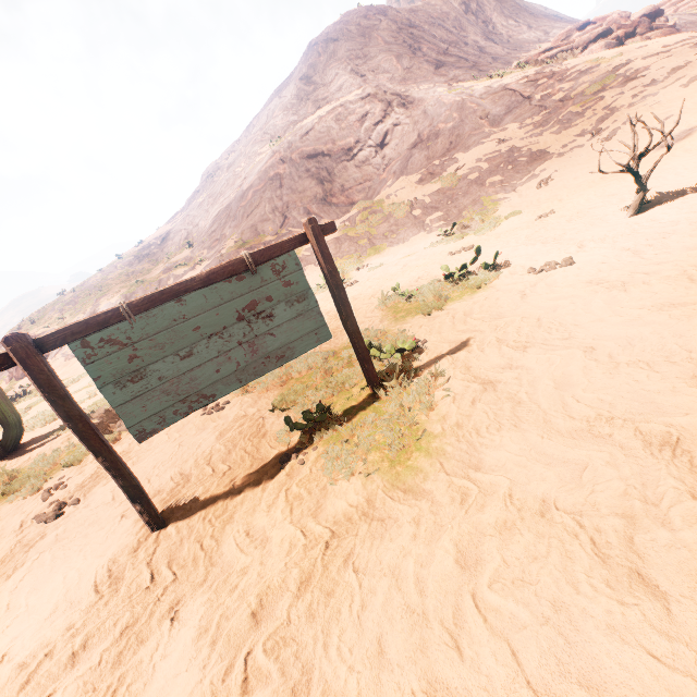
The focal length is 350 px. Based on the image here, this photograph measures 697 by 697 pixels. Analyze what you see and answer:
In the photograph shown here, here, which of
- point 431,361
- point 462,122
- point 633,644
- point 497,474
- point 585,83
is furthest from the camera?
point 462,122

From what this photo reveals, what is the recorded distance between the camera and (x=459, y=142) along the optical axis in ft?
65.7

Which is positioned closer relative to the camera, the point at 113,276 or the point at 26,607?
the point at 26,607

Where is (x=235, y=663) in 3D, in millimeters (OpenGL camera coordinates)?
(-681, -1905, -2105)

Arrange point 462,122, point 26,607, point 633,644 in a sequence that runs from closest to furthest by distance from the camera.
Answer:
point 633,644 < point 26,607 < point 462,122

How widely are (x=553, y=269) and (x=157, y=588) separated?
717cm

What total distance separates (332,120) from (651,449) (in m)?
29.0

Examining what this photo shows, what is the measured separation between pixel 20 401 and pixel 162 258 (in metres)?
20.6

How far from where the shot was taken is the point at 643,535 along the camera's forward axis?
1.92m

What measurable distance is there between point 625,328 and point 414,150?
21929mm

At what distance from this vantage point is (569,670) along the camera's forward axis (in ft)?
5.12

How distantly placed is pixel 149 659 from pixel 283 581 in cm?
95

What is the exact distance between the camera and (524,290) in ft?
19.6

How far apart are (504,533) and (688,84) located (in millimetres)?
19455

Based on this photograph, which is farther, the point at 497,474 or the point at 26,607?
the point at 26,607

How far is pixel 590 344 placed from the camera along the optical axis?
3.75 meters

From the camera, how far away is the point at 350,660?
1901 millimetres

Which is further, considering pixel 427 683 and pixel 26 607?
pixel 26 607

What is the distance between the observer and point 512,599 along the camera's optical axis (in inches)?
73.2

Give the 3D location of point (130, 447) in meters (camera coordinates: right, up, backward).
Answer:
(-3.75, -1.69, -5.98)

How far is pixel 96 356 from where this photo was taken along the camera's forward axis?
10.6ft

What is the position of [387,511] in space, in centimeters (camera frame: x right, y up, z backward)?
(31, -129, -275)

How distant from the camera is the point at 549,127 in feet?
55.4
